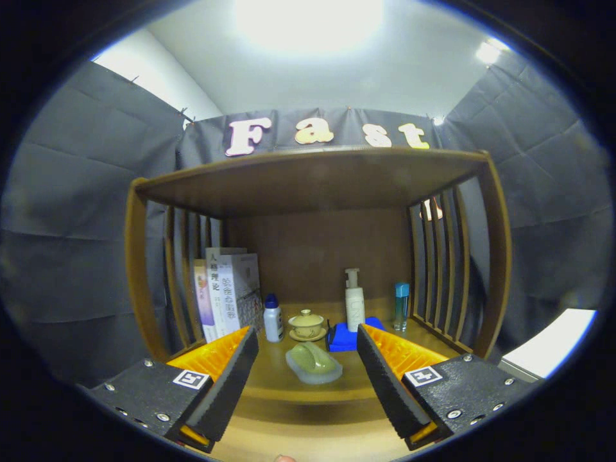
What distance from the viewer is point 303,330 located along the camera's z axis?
42.5 cm

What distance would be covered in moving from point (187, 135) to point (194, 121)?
203mm

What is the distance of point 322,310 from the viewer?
54.8cm

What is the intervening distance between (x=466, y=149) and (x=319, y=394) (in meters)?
1.517

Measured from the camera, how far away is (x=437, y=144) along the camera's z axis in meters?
1.196

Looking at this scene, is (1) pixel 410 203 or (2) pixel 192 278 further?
(1) pixel 410 203

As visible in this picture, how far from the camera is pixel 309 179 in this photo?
30.3 centimetres

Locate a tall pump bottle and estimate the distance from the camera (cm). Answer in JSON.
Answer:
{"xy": [354, 301], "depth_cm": 46.1}

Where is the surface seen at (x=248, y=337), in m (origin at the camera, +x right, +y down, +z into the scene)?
(-0.039, 0.081, 0.119)

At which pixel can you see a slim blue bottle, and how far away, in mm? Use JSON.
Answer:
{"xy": [401, 305], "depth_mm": 445}

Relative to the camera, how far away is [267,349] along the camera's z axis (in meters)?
0.397

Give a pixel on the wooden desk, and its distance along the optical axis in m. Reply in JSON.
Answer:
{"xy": [273, 375], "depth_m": 0.286}

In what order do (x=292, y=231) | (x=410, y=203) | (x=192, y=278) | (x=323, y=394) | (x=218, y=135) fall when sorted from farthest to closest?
(x=218, y=135), (x=292, y=231), (x=410, y=203), (x=192, y=278), (x=323, y=394)

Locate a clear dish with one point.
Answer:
(330, 375)

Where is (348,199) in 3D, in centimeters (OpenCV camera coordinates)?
(8.7, -7.8, 44.8)

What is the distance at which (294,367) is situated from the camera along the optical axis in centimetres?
29.3

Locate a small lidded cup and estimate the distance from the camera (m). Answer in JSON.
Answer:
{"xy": [306, 323], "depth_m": 0.432}

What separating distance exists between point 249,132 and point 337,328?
50.84 inches

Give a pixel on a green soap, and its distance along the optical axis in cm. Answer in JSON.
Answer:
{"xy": [311, 359], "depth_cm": 29.3}

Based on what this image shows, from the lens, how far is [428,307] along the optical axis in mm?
421

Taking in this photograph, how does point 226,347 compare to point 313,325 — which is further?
point 313,325

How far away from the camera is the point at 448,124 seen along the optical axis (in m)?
1.097

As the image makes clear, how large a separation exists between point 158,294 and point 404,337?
962 millimetres
